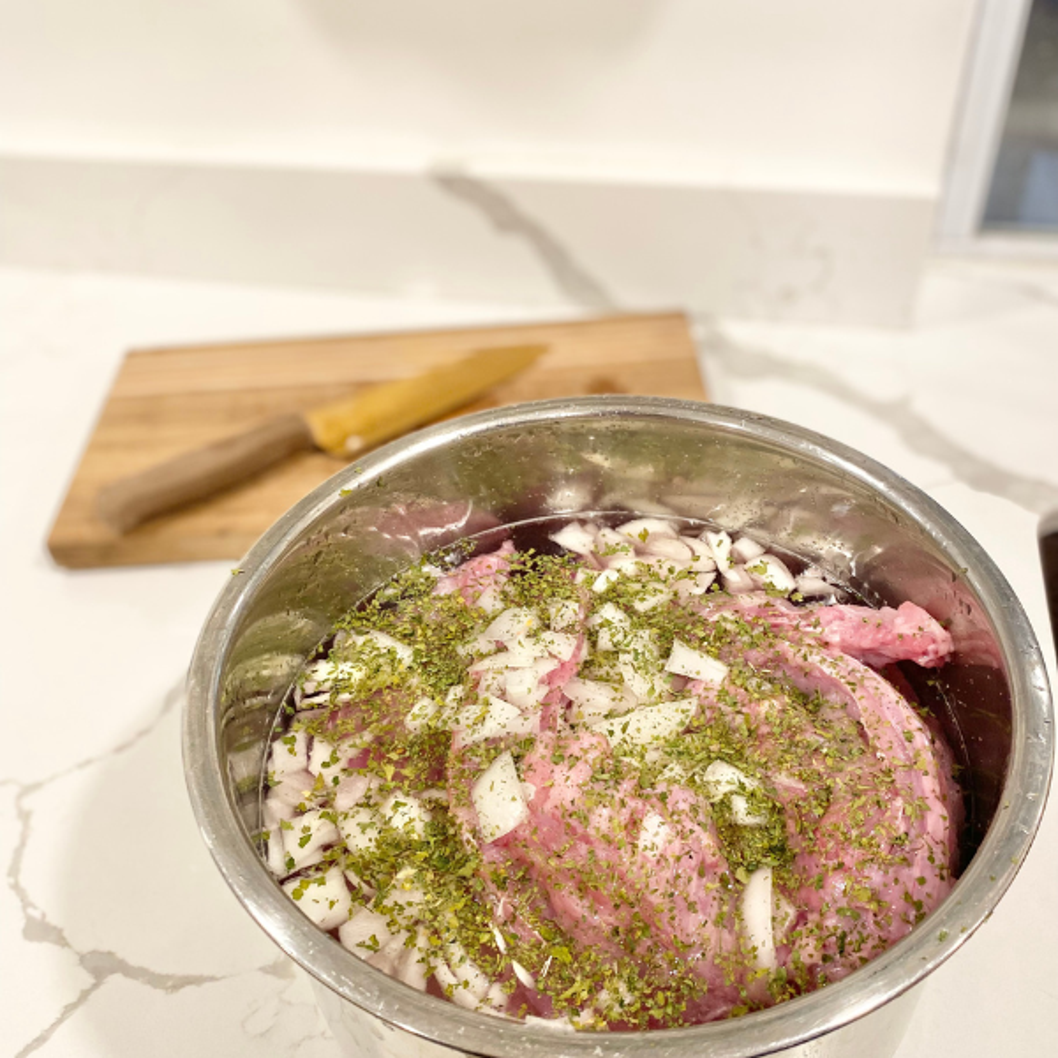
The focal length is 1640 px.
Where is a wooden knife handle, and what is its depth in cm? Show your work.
Location: (200, 473)
Endpoints: (99, 515), (307, 427)
Span in pixels = sqrt((307 - 99)^2 + (515 - 427)^2) = 226 px
Actual span ≈ 12.0 cm
Depth = focal length * actual span / span in pixels = 1640 * 12.0 / 226 = 87.1 cm
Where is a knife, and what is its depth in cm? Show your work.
Location: (311, 434)
Endpoints: (96, 508), (543, 350)
Span in pixels = sqrt((543 - 96)^2 + (508 - 350)^2) = 474 px
Actual span ≈ 25.8 cm
Depth = focal length * actual span / span in pixels = 1640 * 25.8 / 474 = 89.3 cm
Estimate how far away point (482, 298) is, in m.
1.040
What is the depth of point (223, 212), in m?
1.033
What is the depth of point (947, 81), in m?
0.885
